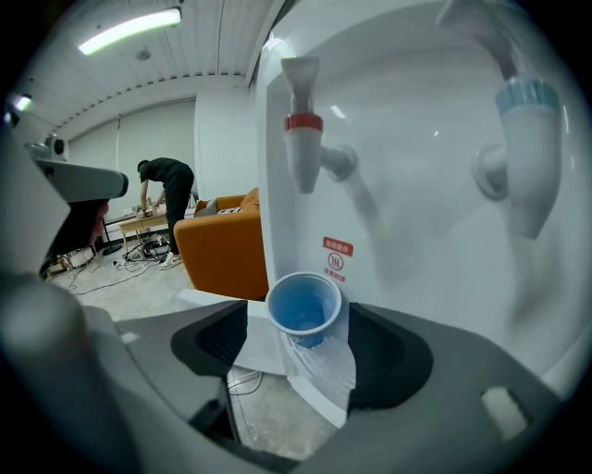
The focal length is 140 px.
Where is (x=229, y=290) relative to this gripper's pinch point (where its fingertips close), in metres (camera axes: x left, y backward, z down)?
(0.271, -0.399, 0.177)

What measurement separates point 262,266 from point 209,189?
2.216 meters

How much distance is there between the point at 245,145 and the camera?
2.078 m

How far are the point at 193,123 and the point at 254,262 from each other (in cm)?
290.6

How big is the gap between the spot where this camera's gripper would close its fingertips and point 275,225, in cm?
8.6

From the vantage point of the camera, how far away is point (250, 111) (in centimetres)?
192.6

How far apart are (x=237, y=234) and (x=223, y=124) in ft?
8.311

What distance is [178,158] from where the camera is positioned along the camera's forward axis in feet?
5.961

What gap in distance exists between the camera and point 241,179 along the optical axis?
7.255 ft

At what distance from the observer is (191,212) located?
1951mm

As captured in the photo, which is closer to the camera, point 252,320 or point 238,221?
point 252,320

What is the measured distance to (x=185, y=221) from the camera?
0.389m

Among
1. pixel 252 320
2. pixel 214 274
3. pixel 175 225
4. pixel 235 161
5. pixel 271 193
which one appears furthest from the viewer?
pixel 235 161

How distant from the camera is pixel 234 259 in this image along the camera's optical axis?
0.477 m

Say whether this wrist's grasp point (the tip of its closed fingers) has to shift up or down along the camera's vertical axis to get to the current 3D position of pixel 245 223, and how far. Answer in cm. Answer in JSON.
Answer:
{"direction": "up", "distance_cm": 8.6}

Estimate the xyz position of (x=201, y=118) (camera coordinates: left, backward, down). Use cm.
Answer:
(164.0, -165.6, -192.8)

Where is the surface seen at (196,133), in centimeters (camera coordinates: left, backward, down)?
(170.0, -171.8, -164.8)

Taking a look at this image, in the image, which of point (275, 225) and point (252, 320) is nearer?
point (275, 225)

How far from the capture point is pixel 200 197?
6.668 ft

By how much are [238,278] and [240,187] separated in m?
2.130

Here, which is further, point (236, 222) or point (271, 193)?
point (236, 222)

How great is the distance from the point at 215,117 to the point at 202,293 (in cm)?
281.8

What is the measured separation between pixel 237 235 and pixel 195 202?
229.1cm

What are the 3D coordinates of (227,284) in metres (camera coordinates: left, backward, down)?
(0.282, -0.494, 0.202)

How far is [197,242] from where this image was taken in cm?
40.5

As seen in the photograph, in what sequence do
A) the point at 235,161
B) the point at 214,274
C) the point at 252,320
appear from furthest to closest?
the point at 235,161 > the point at 214,274 > the point at 252,320
